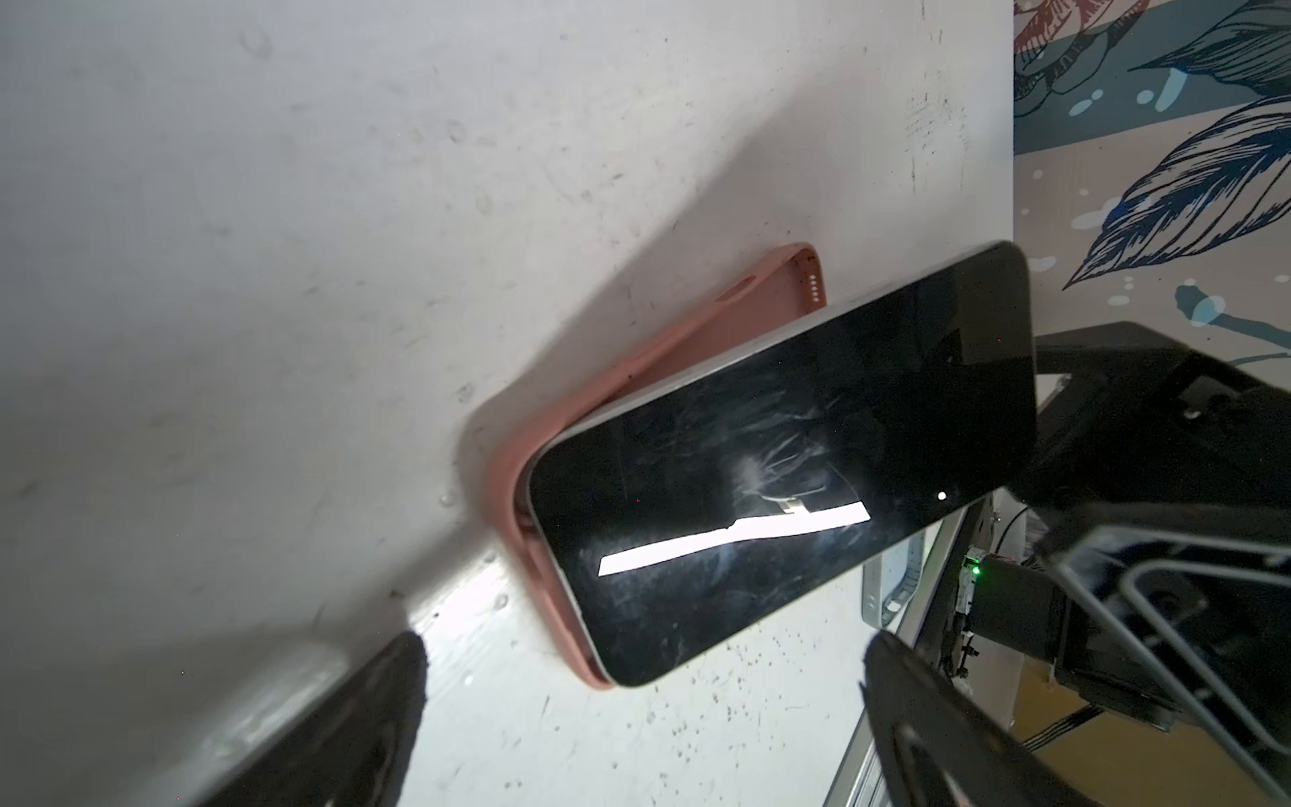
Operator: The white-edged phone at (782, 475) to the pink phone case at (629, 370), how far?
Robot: ~4.7 cm.
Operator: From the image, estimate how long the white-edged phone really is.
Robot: ~14.6 cm.
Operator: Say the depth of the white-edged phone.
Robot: ~11.8 cm.
